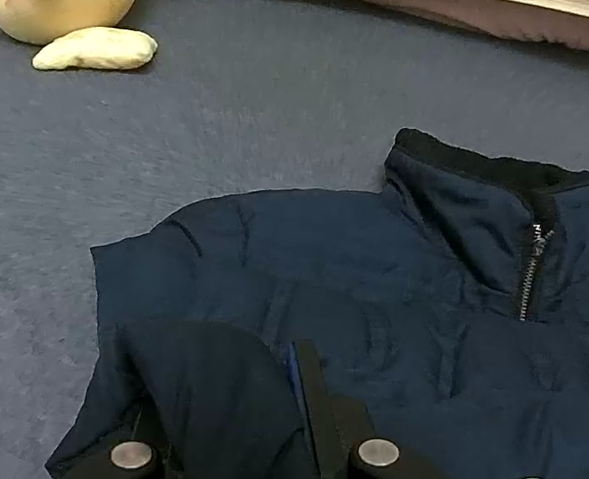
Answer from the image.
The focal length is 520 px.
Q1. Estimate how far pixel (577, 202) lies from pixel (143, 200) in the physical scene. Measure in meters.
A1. 0.310 meters.

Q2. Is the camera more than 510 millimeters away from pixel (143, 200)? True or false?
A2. False.

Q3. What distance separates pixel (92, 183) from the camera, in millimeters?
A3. 343 millimeters.

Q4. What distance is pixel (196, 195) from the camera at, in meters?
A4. 0.349 meters.

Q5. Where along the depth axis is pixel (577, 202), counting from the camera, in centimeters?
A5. 33.5 centimeters.

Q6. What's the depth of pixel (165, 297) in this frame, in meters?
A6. 0.266 meters.

